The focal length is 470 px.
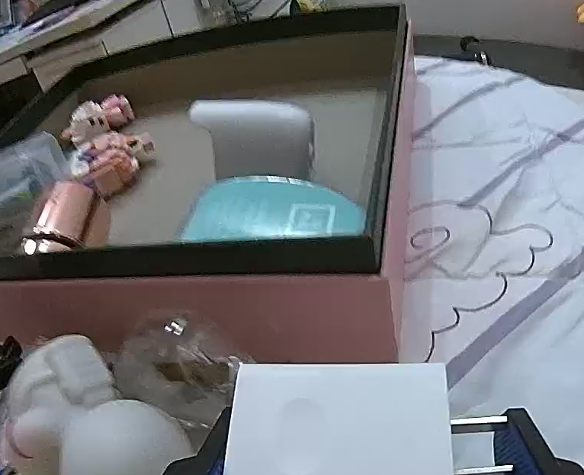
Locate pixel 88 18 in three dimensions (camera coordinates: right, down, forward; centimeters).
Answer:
(-49.0, -51.6, 94.2)

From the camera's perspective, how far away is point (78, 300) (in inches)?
6.40

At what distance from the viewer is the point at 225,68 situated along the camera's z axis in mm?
333

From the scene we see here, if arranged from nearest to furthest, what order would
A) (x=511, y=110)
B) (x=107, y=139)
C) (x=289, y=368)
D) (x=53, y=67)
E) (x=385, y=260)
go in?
(x=289, y=368), (x=385, y=260), (x=511, y=110), (x=107, y=139), (x=53, y=67)

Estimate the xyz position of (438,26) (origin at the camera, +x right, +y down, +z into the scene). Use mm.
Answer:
(381, -602, 1177)

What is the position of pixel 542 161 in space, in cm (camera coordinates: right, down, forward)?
(12.6, -4.3, 21.5)

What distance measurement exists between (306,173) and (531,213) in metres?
0.101

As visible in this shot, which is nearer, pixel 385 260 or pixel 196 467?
pixel 196 467

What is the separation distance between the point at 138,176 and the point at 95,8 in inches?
37.40

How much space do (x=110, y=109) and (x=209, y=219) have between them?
8.78 inches

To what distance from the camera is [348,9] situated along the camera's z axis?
0.955 feet

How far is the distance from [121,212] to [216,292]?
147 mm

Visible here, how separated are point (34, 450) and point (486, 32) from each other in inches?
52.45

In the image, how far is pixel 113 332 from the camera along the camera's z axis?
0.562 ft

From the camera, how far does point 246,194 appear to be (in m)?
0.179

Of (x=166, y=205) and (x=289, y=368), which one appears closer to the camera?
(x=289, y=368)

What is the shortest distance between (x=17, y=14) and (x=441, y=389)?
2.247m

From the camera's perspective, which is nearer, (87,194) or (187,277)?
(187,277)

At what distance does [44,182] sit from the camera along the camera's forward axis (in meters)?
0.234

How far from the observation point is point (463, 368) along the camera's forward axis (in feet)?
0.478

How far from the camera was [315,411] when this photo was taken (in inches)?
3.80

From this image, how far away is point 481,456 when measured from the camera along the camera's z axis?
0.122 meters

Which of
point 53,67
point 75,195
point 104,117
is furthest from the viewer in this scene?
point 53,67
